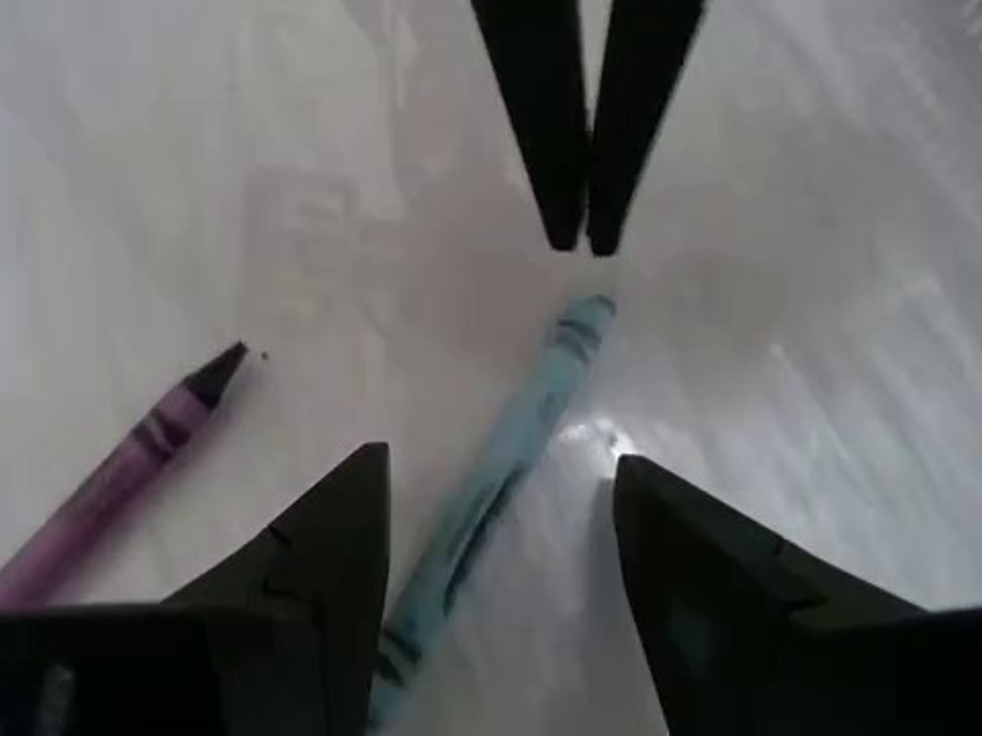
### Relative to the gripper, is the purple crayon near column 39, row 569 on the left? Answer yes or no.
Yes.

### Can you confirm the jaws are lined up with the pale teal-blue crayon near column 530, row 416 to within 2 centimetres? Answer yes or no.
Yes.

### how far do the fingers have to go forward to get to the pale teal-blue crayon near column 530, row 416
18 millimetres.

